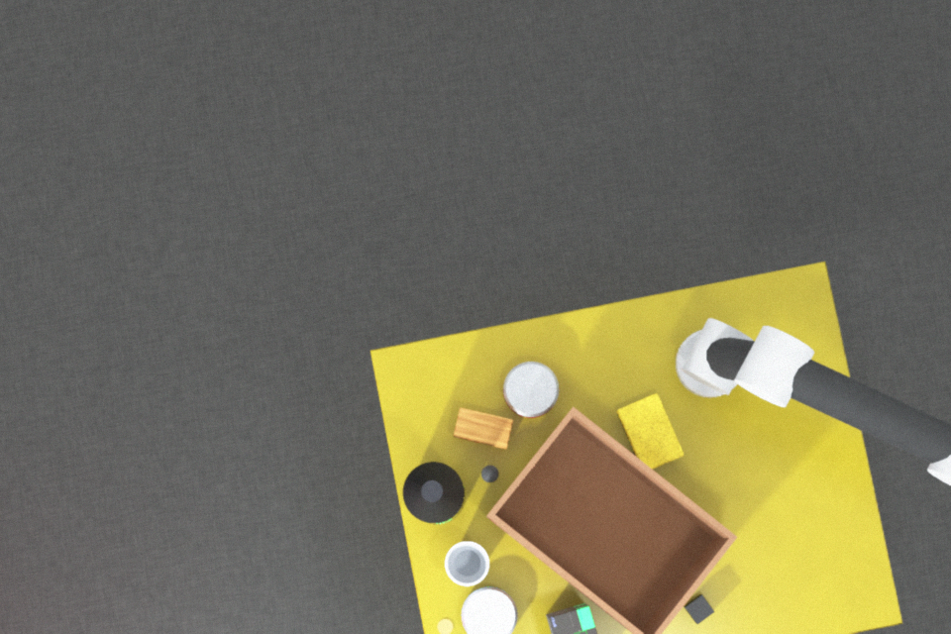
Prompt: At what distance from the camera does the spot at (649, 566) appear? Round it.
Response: 3.4m

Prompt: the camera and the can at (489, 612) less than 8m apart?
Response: yes

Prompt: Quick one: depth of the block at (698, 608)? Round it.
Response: 3.3m

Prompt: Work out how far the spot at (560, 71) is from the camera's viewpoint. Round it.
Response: 4.2m

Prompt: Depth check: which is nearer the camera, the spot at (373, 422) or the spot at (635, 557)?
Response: the spot at (635, 557)

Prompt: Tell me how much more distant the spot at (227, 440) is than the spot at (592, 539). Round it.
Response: 0.8m

